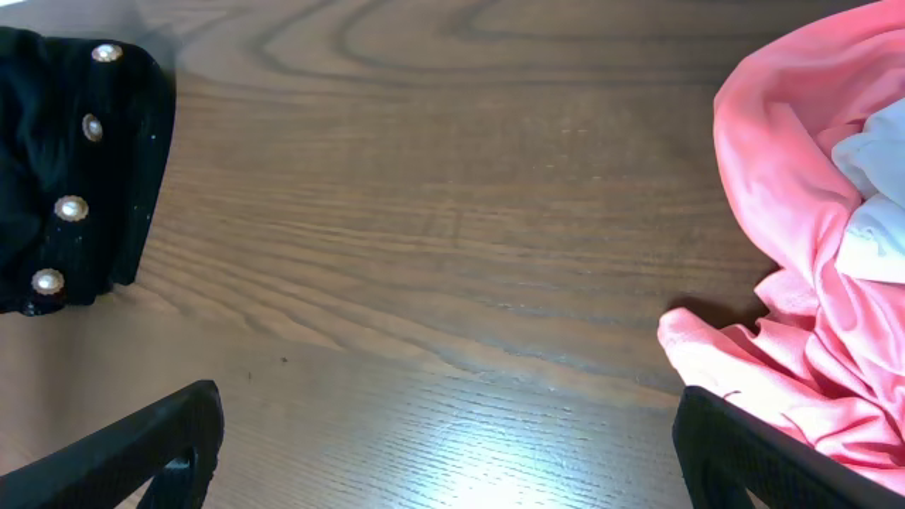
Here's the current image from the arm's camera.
To face the white garment at pixel column 868, row 154 head-on, the hand should translate 7.3 inches right and 1.1 inches up.
